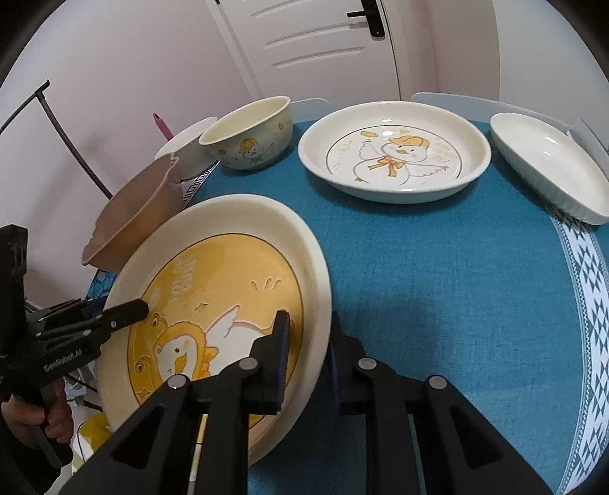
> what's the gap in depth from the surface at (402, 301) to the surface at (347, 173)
67 mm.
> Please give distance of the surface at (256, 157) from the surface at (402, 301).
207 mm.
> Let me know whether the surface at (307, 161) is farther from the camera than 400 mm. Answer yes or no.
No.
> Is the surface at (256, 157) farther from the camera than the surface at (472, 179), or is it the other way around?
The surface at (256, 157).
